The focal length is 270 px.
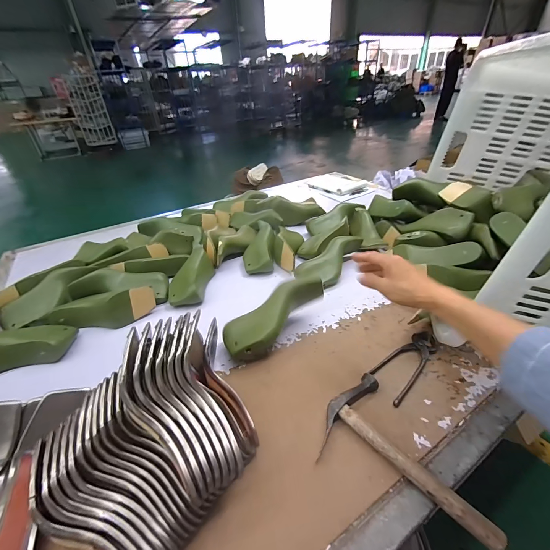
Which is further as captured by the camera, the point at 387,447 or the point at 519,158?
the point at 519,158

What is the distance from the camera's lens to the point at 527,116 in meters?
0.77

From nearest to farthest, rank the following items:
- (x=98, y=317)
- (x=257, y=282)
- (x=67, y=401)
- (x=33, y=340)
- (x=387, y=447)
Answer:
(x=387, y=447), (x=67, y=401), (x=33, y=340), (x=98, y=317), (x=257, y=282)

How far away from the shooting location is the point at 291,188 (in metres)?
1.40

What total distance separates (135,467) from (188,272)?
1.387 ft

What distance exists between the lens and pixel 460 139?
85.2cm

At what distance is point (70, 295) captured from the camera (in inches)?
26.01

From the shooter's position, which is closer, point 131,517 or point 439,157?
point 131,517

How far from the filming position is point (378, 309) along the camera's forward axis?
0.63 meters

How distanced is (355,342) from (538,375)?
0.31 m

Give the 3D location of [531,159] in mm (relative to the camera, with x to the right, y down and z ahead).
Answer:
(764, -344, 816)

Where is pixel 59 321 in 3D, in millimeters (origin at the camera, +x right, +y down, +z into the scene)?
(-474, 103, 602)

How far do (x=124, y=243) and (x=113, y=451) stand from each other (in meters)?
0.61

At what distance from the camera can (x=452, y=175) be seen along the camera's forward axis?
2.964 feet

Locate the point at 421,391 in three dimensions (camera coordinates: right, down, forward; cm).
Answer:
(24.4, 19.4, 45.7)

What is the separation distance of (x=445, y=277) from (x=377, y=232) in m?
0.30

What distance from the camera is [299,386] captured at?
478mm

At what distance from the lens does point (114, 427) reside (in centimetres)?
36.3

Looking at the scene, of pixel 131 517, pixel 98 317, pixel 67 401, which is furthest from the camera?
pixel 98 317

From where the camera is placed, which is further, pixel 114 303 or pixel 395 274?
pixel 114 303

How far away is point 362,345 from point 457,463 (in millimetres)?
217

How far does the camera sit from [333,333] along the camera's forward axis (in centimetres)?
57.5

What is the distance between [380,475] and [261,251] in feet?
1.85
